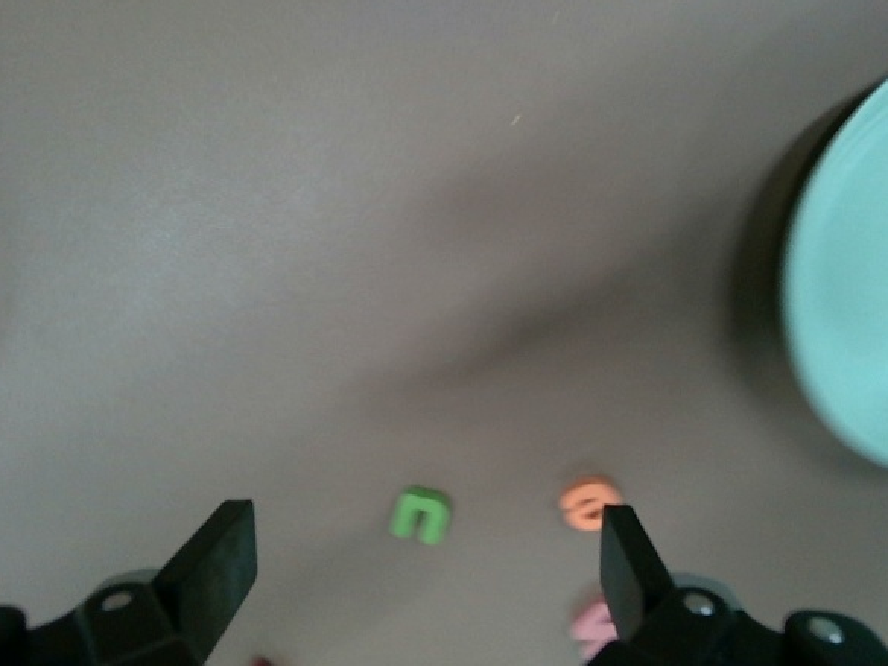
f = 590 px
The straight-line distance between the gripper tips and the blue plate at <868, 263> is 9 in.
